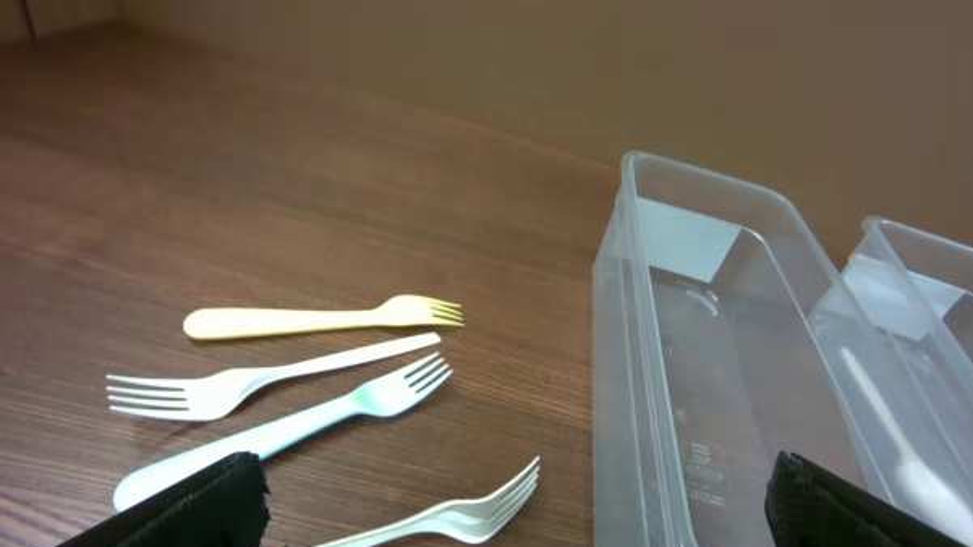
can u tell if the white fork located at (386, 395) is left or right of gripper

left

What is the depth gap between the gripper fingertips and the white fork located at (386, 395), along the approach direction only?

16.1 cm

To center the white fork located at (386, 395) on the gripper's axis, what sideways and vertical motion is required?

left by 7.2 cm, down by 10.4 cm

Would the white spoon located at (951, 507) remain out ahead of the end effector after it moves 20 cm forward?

no

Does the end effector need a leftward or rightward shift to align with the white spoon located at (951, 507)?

right

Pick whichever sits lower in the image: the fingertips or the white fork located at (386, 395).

the fingertips

